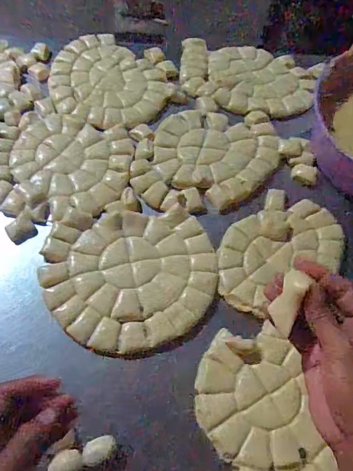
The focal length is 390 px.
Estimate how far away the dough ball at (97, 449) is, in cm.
45.3
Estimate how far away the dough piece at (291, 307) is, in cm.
33.5
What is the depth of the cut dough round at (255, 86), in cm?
75.9
